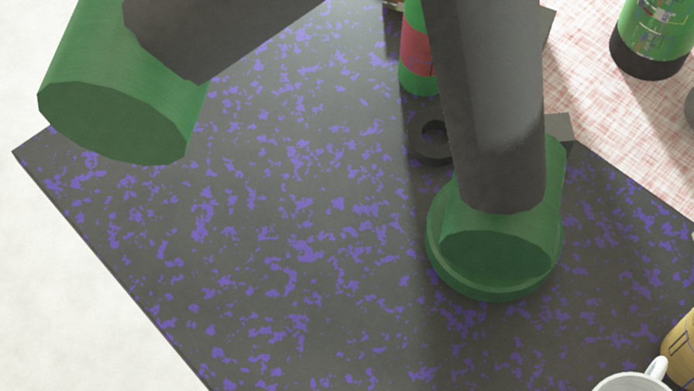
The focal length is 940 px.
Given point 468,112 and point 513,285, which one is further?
point 513,285

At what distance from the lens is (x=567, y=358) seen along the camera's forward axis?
0.925 meters

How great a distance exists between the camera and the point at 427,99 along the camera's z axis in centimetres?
105.8

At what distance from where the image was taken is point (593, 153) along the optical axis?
1028 millimetres

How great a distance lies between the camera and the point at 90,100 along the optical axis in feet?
2.014

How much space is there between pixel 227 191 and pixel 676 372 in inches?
19.10

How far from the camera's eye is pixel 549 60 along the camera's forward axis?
1.081 metres

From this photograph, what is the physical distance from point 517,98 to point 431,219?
28.3 centimetres

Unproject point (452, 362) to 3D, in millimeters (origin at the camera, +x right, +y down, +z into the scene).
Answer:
(103, 163, 922)

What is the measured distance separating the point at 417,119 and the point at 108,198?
0.341 metres

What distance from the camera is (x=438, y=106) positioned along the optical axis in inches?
41.49

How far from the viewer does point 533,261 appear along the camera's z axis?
2.843ft

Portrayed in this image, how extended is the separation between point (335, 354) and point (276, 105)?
0.294 m

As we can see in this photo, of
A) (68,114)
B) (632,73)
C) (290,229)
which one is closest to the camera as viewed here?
(68,114)

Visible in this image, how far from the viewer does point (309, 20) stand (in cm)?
110.6

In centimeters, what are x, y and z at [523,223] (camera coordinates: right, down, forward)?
(15.7, 2.4, 83.6)

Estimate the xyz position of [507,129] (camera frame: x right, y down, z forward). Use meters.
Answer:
(0.123, -0.051, 0.720)

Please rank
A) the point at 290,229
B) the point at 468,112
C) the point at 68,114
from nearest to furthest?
the point at 68,114 < the point at 468,112 < the point at 290,229

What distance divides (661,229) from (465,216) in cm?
26.2

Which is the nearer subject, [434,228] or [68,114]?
[68,114]

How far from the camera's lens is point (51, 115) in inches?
25.45

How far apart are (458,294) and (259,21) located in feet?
1.495

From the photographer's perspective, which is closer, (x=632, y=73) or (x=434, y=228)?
(x=434, y=228)
